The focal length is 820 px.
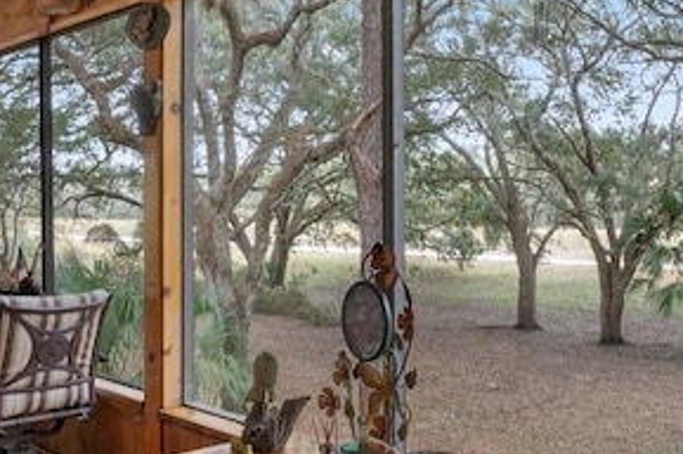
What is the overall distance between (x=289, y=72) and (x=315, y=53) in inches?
7.4

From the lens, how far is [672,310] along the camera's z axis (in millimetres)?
2538

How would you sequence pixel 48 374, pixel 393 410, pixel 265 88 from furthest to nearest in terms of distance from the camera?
1. pixel 265 88
2. pixel 48 374
3. pixel 393 410

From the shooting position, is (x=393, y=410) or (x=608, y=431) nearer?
(x=393, y=410)

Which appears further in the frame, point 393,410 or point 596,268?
point 596,268

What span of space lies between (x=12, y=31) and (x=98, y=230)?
1201mm

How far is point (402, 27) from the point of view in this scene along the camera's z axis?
8.61 feet

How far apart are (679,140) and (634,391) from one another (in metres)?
0.80

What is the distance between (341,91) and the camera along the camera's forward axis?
3.94 meters

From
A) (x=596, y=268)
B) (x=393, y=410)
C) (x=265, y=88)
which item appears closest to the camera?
(x=393, y=410)

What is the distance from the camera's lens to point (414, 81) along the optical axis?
3.19 meters

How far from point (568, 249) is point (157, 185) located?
172cm

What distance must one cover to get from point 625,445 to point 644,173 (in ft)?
2.81

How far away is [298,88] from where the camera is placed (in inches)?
163

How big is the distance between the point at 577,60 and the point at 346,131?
136cm

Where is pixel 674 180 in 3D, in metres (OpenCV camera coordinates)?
(0.99, -0.14, 2.50)

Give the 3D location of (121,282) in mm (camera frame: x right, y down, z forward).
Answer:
(-1186, 297, 4400)

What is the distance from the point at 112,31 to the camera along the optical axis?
438 centimetres

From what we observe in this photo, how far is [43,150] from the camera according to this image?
440 centimetres

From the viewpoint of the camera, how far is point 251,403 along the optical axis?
2.62 metres

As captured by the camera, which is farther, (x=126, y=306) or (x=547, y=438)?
(x=126, y=306)

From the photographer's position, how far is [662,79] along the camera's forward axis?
2.56m

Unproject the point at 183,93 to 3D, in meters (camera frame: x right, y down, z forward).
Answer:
(-0.69, -0.58, 3.54)
